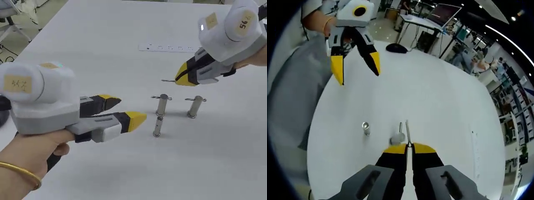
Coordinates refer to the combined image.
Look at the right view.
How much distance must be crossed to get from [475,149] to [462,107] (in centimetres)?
20.4

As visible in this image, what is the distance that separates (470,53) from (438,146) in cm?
304.3

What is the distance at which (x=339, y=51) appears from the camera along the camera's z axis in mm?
116

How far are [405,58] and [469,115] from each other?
410 mm

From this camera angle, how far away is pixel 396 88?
30.5 cm

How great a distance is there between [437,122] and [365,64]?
336mm

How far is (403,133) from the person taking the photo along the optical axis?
0.234 m

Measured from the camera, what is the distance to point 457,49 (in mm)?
2156

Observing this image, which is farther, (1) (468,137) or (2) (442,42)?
(2) (442,42)

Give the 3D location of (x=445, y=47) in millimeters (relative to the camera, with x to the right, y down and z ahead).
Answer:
(950, -1176, 1641)

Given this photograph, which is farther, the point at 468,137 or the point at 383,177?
the point at 468,137

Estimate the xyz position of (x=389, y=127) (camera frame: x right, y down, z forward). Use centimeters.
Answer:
(-3.0, 7.0, 23.2)

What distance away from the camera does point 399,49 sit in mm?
421

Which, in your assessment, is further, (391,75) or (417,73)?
(417,73)

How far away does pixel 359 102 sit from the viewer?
0.244 metres

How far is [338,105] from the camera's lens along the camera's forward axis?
0.723 ft

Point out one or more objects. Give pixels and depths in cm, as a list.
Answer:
- bare pin [366,128]: 15.7 cm

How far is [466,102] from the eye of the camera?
1.279ft
